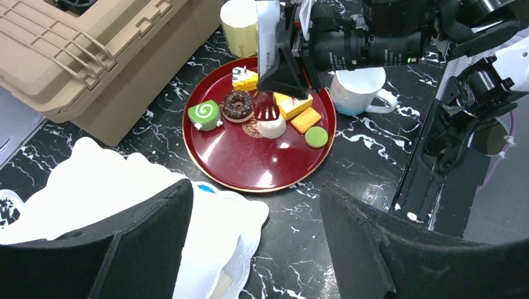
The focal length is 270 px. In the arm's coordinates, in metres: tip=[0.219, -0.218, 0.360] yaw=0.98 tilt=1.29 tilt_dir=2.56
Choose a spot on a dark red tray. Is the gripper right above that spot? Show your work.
Dark red tray: at (243, 165)
Where the gripper would land: (261, 241)
Error right in the image: about -0.035 m
Error up in the image: about 0.139 m
Image right, in the arm's axes = (cos(yaw), sin(yaw)) = (cos(0.98), sin(0.98)) = (0.557, 0.830)
Image up, in the arm's axes = (-sin(yaw), cos(yaw)) = (-0.830, 0.557)
Move = error right * image right + error up * image up = -0.035 * (0.557, 0.830) + 0.139 * (-0.830, 0.557) = (-0.135, 0.048) m
New position = tip + move = (0.219, -0.218) + (-0.135, 0.048) = (0.084, -0.170) m
Distance to move = sqrt((-0.135)^2 + 0.048^2) = 0.143 m
Lined up (within 0.02 m)? 0.143 >= 0.02, so no
